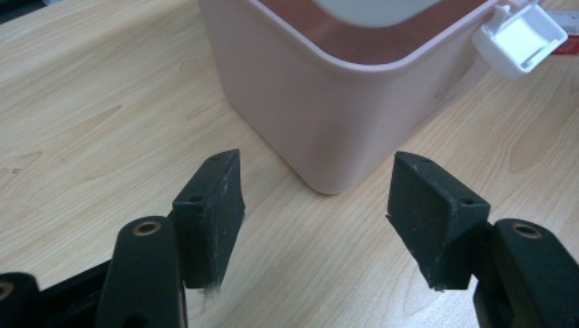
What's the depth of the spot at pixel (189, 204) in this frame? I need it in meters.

The camera sees the spot at pixel (189, 204) at a depth of 0.072 meters.

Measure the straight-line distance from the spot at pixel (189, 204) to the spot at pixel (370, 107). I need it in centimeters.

The spot at pixel (189, 204) and the spot at pixel (370, 107) sit about 9.7 centimeters from each other.

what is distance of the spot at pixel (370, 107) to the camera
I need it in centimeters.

From the viewpoint of this photo, the spot at pixel (370, 107) is 13.7 centimeters away.

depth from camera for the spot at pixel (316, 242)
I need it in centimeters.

From the lens, the spot at pixel (316, 242) is about 20.6 centimeters away.

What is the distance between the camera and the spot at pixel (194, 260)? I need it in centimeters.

Seen from the camera, the spot at pixel (194, 260) lies at a depth of 7.6 centimeters.

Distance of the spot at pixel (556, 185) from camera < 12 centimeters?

no

